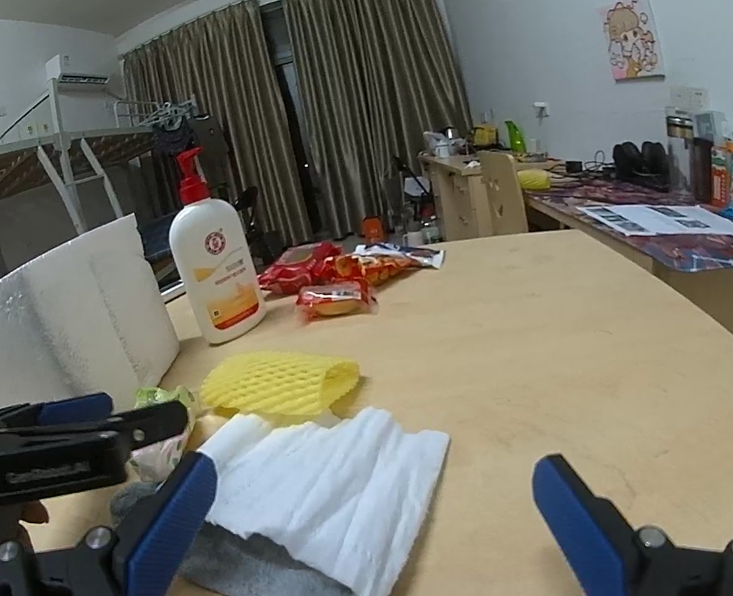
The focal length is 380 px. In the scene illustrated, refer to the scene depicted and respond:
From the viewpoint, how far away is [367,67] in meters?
3.17

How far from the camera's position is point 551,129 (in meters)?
1.71

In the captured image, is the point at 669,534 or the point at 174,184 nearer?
the point at 669,534

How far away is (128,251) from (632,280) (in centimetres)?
52.1

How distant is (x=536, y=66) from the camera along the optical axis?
5.340 ft

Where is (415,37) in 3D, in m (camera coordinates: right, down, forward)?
(0.447, -2.534, 3.030)

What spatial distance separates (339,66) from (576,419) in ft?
12.32

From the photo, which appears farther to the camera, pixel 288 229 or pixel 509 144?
pixel 288 229

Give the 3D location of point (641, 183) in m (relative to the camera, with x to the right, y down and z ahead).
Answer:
(0.772, -0.354, 0.846)

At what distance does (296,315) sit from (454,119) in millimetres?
3499

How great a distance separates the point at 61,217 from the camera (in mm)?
2377

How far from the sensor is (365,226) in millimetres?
3372

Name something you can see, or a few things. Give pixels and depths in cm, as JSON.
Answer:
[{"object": "cluttered desk", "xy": [684, 232], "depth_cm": 45.8}, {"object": "foam sheet", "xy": [336, 494], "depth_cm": 15.0}]

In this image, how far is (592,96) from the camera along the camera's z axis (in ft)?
4.00

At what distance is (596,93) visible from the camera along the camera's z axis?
1175 millimetres

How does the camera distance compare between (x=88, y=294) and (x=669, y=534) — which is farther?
(x=88, y=294)

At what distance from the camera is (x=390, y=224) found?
3.54 metres

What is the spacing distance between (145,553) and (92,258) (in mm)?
279
